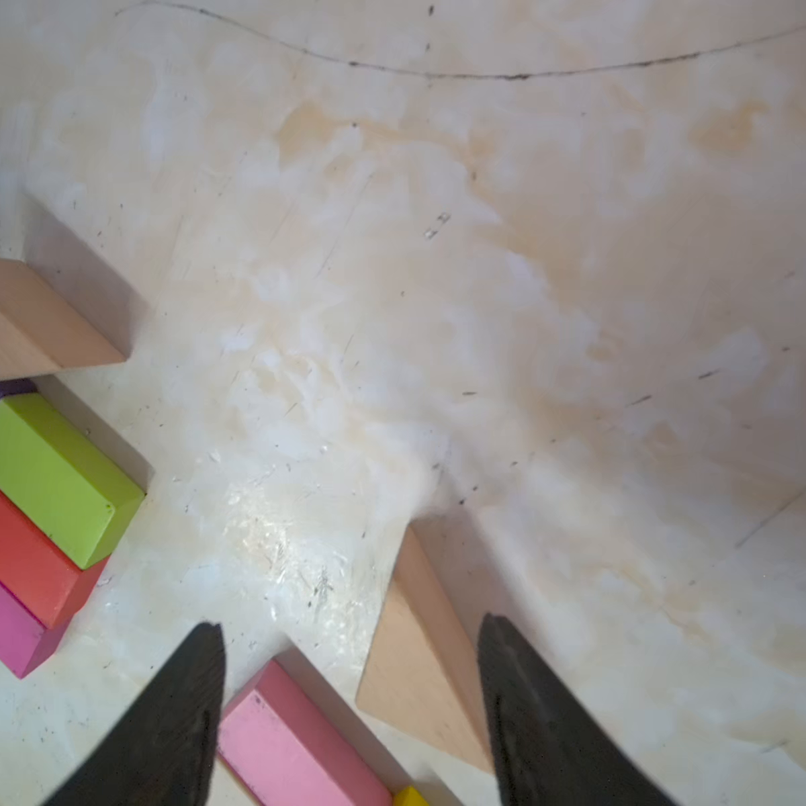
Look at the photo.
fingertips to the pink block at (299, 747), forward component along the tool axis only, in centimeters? 2.1 cm.
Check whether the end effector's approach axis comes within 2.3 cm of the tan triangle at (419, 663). No.
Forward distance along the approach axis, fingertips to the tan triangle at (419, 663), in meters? 0.021 m.
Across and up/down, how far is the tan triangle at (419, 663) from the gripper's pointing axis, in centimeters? Right 2.0 cm and down 3.7 cm.
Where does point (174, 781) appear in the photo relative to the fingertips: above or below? Below.
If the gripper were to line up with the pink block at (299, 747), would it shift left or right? Left.
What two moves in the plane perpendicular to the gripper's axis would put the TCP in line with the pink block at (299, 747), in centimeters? Left 1.7 cm and down 7.7 cm.
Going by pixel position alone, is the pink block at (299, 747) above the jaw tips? No.
